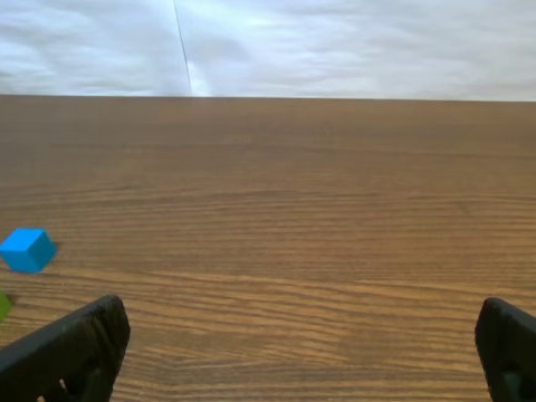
How far left/right must the TCP travel to sit in line with the blue cube? Round it. Reply in plain English.
Approximately 0.23 m to the left.
